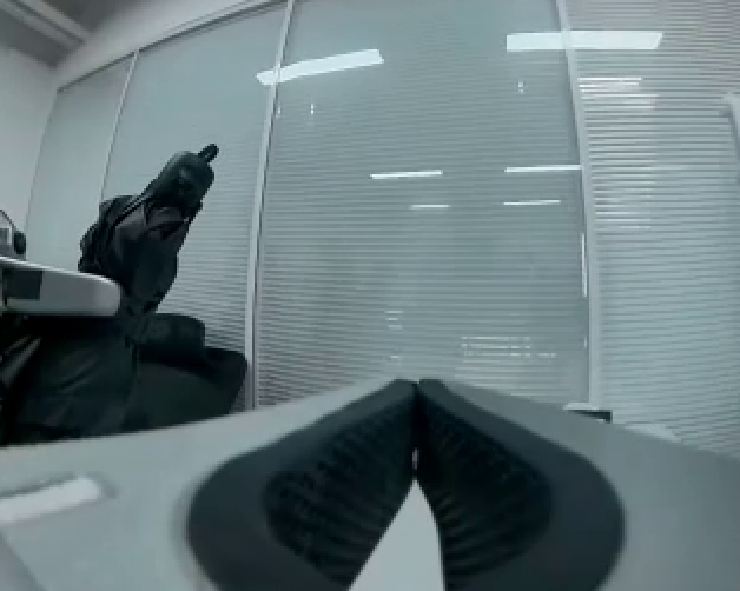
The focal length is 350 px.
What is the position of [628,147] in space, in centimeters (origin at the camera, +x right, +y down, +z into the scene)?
(77.7, -41.4, 83.3)

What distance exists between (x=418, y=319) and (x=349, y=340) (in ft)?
0.772

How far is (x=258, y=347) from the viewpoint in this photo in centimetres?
129.9

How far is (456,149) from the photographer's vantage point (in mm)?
1015

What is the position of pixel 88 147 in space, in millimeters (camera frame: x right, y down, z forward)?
(-1746, -784, 1774)

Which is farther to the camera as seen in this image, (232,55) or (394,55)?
(232,55)

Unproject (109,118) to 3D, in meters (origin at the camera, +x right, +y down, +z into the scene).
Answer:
(-1.568, -0.928, 1.701)

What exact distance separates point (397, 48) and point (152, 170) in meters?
1.271

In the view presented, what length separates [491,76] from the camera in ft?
3.149

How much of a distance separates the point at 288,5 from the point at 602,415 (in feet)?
6.052

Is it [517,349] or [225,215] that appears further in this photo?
[225,215]

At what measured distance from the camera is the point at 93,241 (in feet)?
0.758

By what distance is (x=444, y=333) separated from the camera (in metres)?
1.059

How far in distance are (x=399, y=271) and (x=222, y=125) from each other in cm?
99.9

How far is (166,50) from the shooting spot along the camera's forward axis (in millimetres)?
1549

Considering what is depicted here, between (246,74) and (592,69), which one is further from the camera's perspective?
(246,74)

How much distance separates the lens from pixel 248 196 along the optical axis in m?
1.302

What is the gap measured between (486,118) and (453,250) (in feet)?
1.433

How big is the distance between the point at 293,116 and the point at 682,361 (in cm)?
154.6

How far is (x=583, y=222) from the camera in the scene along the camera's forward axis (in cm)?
89.3

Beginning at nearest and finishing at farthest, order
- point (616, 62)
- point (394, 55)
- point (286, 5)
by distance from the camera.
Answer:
1. point (616, 62)
2. point (394, 55)
3. point (286, 5)

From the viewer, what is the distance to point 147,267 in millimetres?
233

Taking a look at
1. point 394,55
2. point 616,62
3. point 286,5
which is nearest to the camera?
point 616,62
